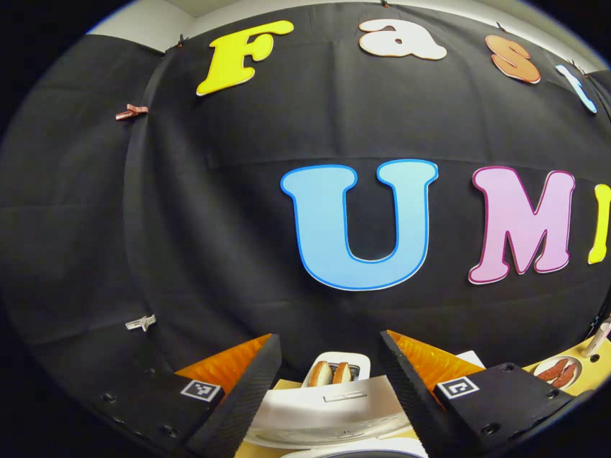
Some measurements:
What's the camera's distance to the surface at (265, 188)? Looks like 498 mm.
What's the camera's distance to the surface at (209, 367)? Looks like 93 mm.
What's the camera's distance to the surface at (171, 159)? Looks like 523 mm.
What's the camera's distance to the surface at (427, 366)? Looks like 83 mm.
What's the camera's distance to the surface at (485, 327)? Looks like 393 mm.
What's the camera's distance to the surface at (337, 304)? Looks like 492 mm.
